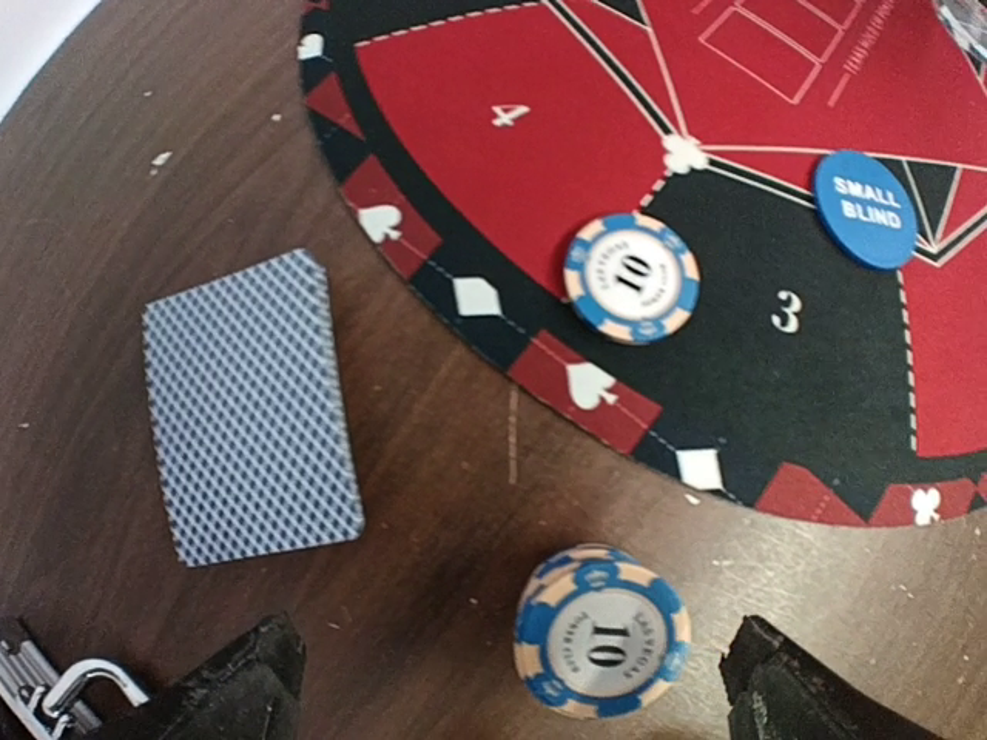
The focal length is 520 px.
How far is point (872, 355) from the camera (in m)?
0.149
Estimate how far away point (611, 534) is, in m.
0.146
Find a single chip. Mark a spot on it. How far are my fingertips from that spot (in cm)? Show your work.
Where the fingertips would meet: pixel (513, 655), depth: about 9.3 cm
Single chip: pixel (631, 278), depth: about 14.7 cm
Ahead = object depth - fingertip depth = 14.7 - 9.3 = 5.4 cm
Right of the fingertips: about 3.5 cm
Down from the fingertips: about -8.4 cm
Distance = sqrt(ahead^2 + right^2 + down^2) = sqrt(5.4^2 + 3.5^2 + (-8.4)^2) = 10.6 cm
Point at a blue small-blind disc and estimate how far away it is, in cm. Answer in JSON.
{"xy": [864, 208], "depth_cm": 15.3}
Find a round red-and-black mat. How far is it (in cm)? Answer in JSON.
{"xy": [509, 171], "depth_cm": 16.0}
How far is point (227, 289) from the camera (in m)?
0.143
